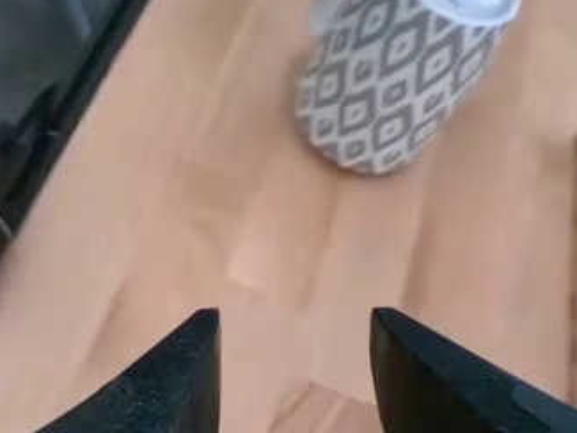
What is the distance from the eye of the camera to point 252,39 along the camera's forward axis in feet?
1.166

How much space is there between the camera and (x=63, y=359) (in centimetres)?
25.6

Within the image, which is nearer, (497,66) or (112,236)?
(112,236)

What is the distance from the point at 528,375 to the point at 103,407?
28.9 centimetres

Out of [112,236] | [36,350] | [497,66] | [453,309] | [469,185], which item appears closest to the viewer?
[36,350]

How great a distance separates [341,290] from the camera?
11.91 inches

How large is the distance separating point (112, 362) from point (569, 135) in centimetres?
31.2

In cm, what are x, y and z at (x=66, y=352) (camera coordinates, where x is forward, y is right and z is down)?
(25.8, -10.3, 6.3)

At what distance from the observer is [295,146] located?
331 millimetres

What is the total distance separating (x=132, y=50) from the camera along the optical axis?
332mm

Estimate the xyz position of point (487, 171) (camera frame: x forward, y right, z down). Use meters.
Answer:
(0.356, 0.118, -0.027)

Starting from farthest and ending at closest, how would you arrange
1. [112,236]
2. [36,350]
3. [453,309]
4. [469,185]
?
1. [469,185]
2. [453,309]
3. [112,236]
4. [36,350]

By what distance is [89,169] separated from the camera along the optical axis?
29.6 cm

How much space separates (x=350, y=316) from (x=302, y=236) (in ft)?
0.160

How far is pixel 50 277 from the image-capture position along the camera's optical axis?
0.884ft

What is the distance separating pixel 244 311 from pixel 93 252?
0.080 m

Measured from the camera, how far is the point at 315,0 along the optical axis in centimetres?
38.0

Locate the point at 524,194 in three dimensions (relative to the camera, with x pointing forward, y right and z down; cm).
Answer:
(35.5, 14.0, -1.3)

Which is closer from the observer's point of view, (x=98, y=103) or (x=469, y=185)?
(x=98, y=103)

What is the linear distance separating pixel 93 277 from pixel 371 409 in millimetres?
150

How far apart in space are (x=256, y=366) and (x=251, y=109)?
0.480 feet

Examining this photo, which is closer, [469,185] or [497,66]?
[469,185]

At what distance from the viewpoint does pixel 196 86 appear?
13.09 inches
